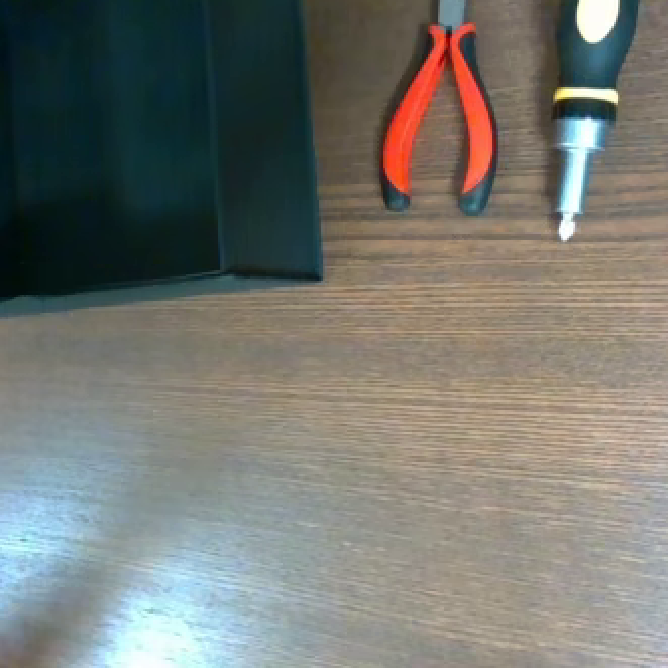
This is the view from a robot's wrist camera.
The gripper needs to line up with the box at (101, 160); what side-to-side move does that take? Left 13.9 centimeters
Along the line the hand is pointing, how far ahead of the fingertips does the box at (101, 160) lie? 30.2 centimeters
